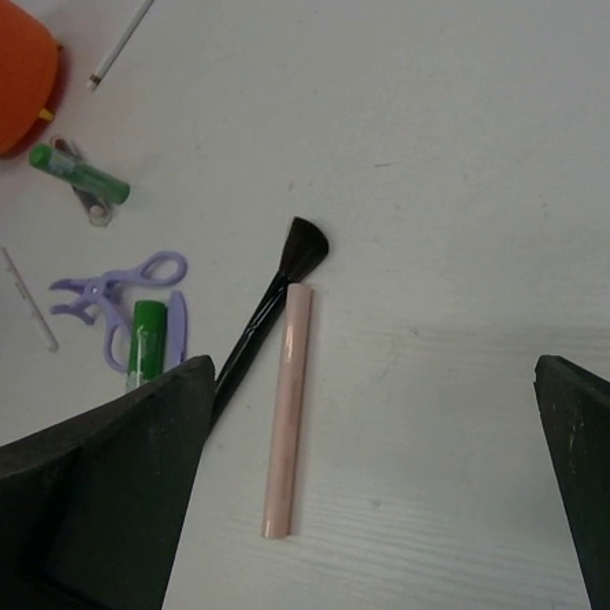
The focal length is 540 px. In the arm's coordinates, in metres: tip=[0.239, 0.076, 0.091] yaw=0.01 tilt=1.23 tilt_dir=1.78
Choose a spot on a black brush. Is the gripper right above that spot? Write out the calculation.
Black brush: at (307, 248)
Going straight down, the gripper lands at: (488, 407)
Offset right in the picture ≈ -0.093 m
Offset up in the picture ≈ 0.091 m
Picture right, in the arm's axes = (cos(yaw), sin(yaw)) = (cos(0.01), sin(0.01)) = (1.000, 0.010)
Picture up, in the arm's axes = (-sin(yaw), cos(yaw)) = (-0.010, 1.000)
Move = offset right · picture right + offset up · picture up = -0.093 · (1.000, 0.010) + 0.091 · (-0.010, 1.000) = (-0.094, 0.090) m
Goal = tip + move = (0.239, 0.076) + (-0.094, 0.090) = (0.145, 0.166) m
Distance to move = √((-0.094)² + 0.090²) = 0.130 m
Lined up (within 0.02 m)? 0.130 ≥ 0.02, so no
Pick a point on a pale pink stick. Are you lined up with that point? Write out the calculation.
Pale pink stick: at (292, 376)
Going straight down, the gripper lands at: (488, 407)
Offset right in the picture ≈ -0.102 m
Offset up in the picture ≈ 0.021 m
Picture right, in the arm's axes = (cos(yaw), sin(yaw)) = (cos(0.01), sin(0.01)) = (1.000, 0.010)
Picture up, in the arm's axes = (-sin(yaw), cos(yaw)) = (-0.010, 1.000)
Move = offset right · picture right + offset up · picture up = -0.102 · (1.000, 0.010) + 0.021 · (-0.010, 1.000) = (-0.102, 0.020) m
Goal = tip + move = (0.239, 0.076) + (-0.102, 0.020) = (0.137, 0.096) m
Distance to move = √((-0.102)² + 0.020²) = 0.104 m
Lined up (within 0.02 m)? 0.104 ≥ 0.02, so no
